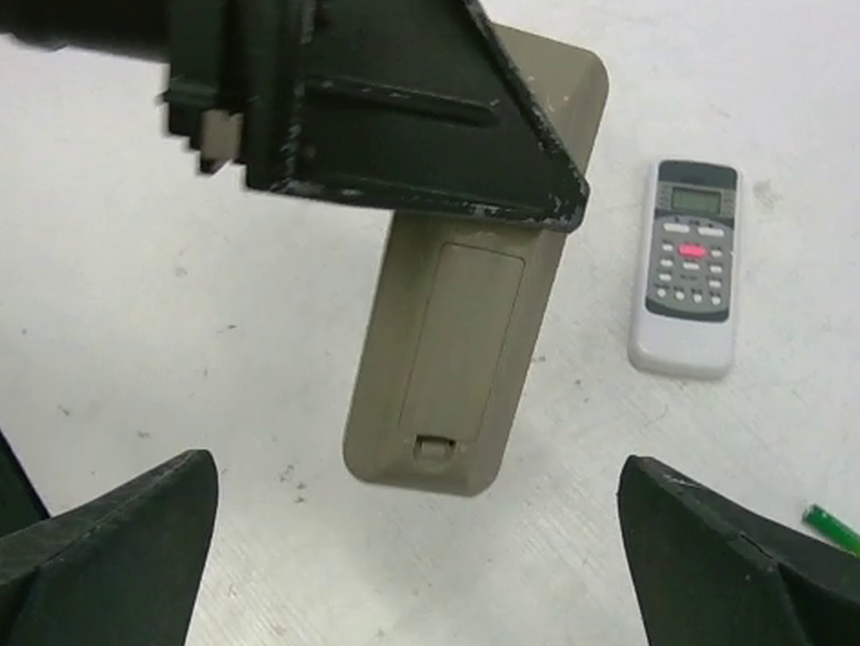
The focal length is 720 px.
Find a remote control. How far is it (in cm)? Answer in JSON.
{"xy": [690, 261], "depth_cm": 39.5}
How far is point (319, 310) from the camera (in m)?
0.423
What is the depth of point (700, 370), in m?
0.379
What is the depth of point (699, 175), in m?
0.414
